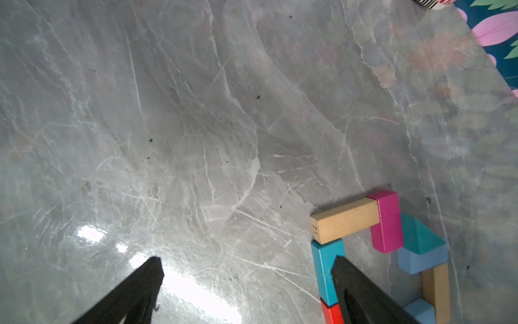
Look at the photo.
* **straight-line distance the teal block at (421, 240) to the red block at (331, 312) (centimeters):** 12.1
* **the long tan block at (355, 216) real-world length (centimeters):** 7.8
* **the magenta block at (387, 231) camera range (centimeters):** 20.2
